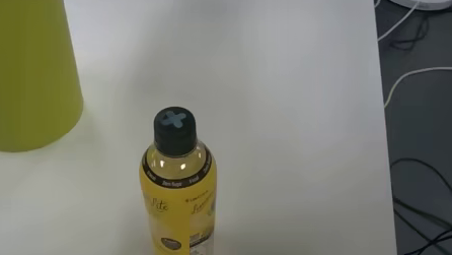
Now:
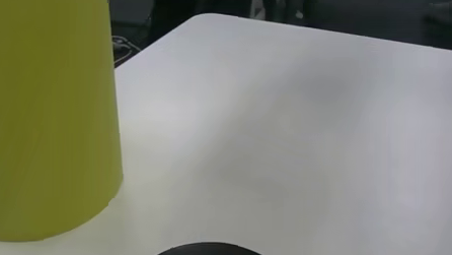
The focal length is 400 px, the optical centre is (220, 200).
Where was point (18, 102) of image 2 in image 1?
[28, 61]
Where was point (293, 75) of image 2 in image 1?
[185, 0]
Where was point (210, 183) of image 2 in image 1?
[142, 94]
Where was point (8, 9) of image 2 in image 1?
[21, 11]
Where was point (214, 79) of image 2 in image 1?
[125, 11]
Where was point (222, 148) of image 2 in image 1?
[145, 68]
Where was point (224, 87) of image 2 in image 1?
[135, 17]
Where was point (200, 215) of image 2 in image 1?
[141, 115]
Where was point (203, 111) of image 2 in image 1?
[124, 40]
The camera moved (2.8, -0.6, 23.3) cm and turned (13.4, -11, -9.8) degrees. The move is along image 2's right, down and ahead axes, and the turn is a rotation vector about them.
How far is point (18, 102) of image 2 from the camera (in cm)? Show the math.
Match in image 1: (28, 61)
Lens distortion: small
Without the rotation = (28, 61) rotated by (-13.4, 11, 9.8) degrees = (138, 144)
Parallax in x = 138 - 18 = 120 px
Pixels from centre = 138 - 220 = -82 px
Depth = (focal length * move right - pixels from centre * move ahead) / parallax = (400 * 2.8 - (-82) * 23.3) / 120 = (1120 - (-1910.6)) / 120 = 3030.6 / 120 = 25.3 cm
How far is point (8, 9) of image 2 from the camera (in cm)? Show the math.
Match in image 1: (21, 11)
Lens distortion: small
Without the rotation = (21, 11) rotated by (-13.4, 11, 9.8) degrees = (143, 103)
Parallax in x = 143 - 8 = 135 px
Pixels from centre = 143 - 220 = -77 px
Depth = (focal length * move right - pixels from centre * move ahead) / parallax = (400 * 2.8 - (-77) * 23.3) / 135 = (1120 - (-1794.1)) / 135 = 2914.1 / 135 = 21.6 cm
